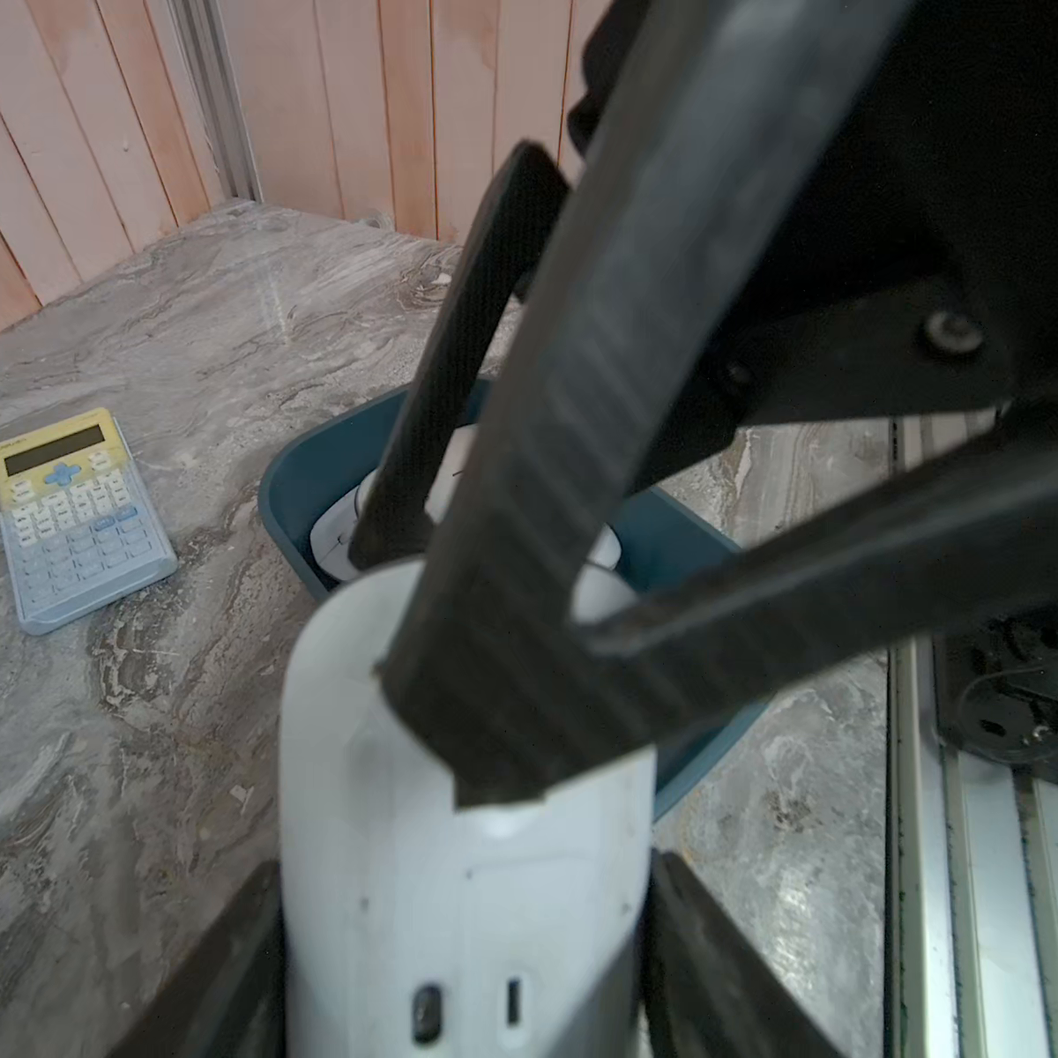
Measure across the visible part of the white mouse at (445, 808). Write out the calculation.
Actual size ≈ 4.9 cm
Opposite edges: (279, 808), (651, 808)
Size in pixels = 651 - 279 = 372 px
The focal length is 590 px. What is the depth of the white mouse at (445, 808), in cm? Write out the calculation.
Distance = focal length × actual size / size in pixels = 590 × 4.9 / 372 = 7.8 cm
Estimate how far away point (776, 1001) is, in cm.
6.3
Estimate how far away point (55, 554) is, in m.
0.336
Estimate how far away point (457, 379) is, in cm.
10.5
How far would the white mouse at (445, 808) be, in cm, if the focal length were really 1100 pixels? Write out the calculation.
Distance = focal length × actual size / size in pixels = 1100 × 4.9 / 372 = 14.5 cm
